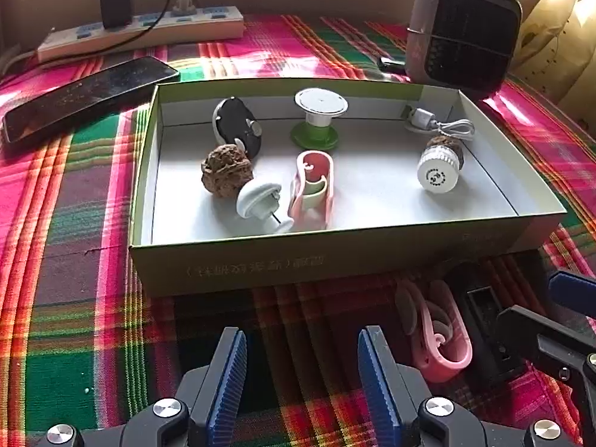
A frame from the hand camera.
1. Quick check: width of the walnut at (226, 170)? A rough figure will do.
About 28 mm
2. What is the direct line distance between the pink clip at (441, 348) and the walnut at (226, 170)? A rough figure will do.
About 134 mm
